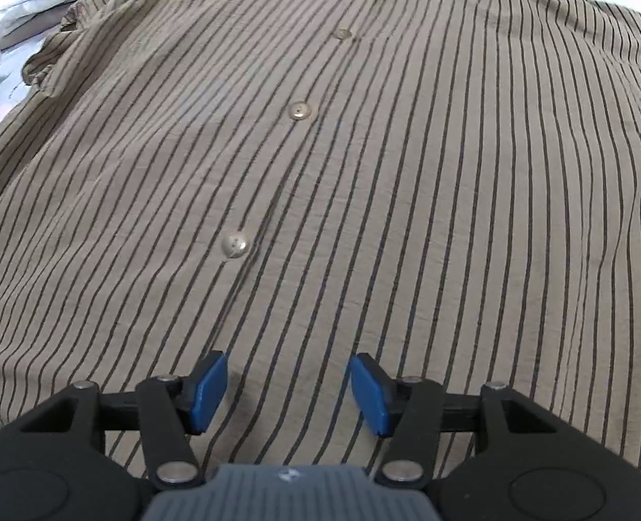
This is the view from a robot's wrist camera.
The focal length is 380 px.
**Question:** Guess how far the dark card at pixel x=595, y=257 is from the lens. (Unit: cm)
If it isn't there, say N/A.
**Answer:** N/A

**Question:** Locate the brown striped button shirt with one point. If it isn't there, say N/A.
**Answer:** x=349, y=155

